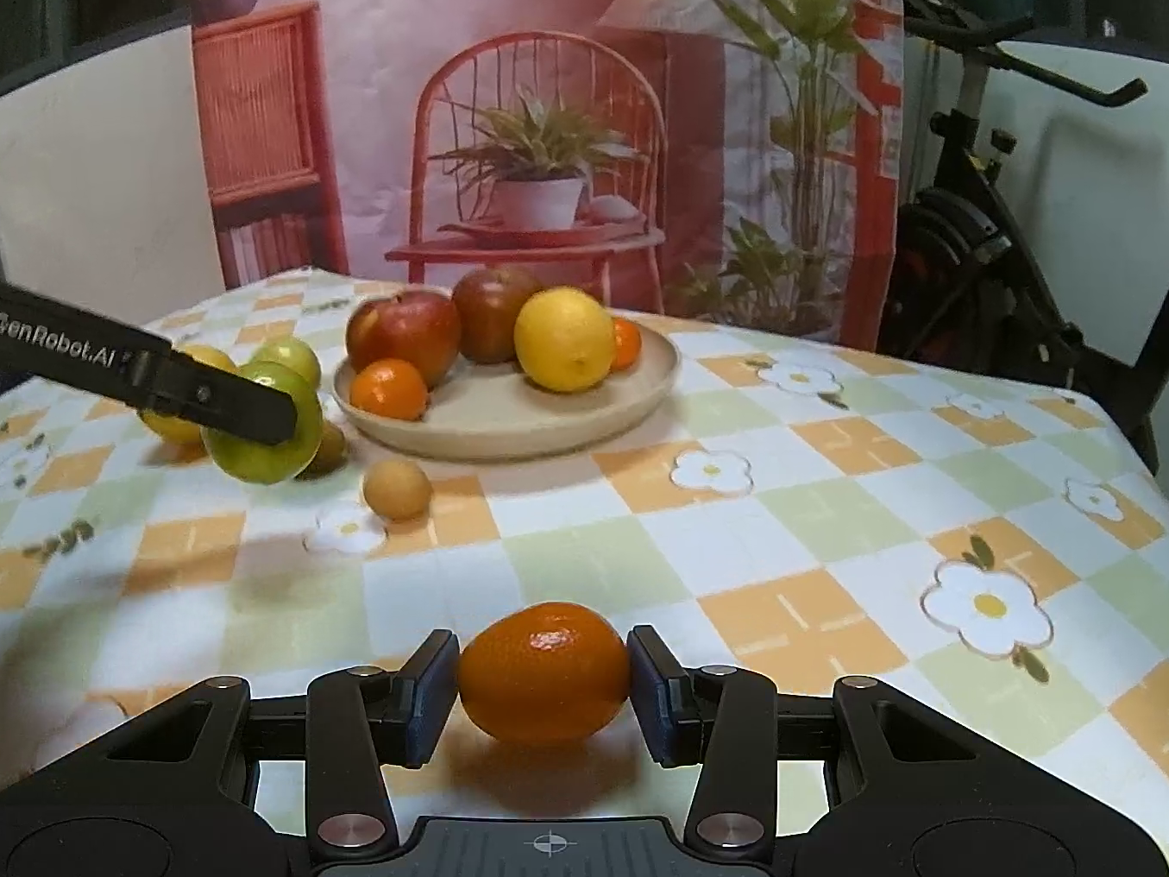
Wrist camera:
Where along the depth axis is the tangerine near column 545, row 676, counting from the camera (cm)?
12.8 centimeters, roughly.
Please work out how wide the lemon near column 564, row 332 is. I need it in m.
It measures about 0.054 meters.
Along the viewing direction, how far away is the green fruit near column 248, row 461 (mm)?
Around 209 millimeters.
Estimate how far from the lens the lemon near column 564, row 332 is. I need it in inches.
12.9 inches or so.
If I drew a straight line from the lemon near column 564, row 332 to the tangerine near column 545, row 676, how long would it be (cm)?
They're about 23.2 centimeters apart.
